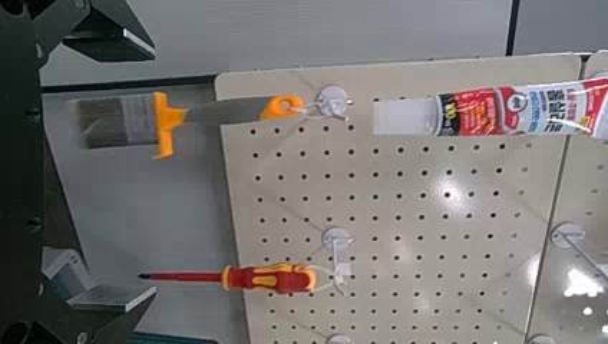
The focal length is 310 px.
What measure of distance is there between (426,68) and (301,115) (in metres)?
0.146

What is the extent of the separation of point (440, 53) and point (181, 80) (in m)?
0.307

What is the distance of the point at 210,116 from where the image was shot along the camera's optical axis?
297 mm

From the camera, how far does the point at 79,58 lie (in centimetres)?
39.3

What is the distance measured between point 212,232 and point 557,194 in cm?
44.8

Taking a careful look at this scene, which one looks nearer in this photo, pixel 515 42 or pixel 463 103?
pixel 463 103

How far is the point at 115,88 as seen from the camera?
0.381 metres

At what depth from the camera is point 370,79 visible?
0.345m

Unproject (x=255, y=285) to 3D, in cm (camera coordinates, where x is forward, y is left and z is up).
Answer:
(33.2, 5.4, -11.8)

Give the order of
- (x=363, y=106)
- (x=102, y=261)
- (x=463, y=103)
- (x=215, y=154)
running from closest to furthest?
(x=463, y=103) < (x=363, y=106) < (x=215, y=154) < (x=102, y=261)

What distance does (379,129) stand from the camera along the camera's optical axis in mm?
279

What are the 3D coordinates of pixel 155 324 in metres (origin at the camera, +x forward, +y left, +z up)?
(0.517, 0.252, -0.250)

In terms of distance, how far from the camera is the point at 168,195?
0.440 metres

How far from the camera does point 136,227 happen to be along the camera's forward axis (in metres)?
0.462

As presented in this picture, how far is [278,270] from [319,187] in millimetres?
113

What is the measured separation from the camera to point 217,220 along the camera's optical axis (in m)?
0.445

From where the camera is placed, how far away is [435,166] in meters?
0.369

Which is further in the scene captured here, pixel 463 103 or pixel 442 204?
pixel 442 204

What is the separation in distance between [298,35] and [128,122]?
0.694ft

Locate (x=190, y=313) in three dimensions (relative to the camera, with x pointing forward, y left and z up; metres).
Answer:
(0.502, 0.188, -0.223)

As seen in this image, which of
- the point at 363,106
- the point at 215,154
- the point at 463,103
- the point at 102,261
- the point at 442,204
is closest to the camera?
the point at 463,103

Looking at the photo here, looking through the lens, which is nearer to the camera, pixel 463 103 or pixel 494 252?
pixel 463 103

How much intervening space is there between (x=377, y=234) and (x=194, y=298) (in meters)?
0.309
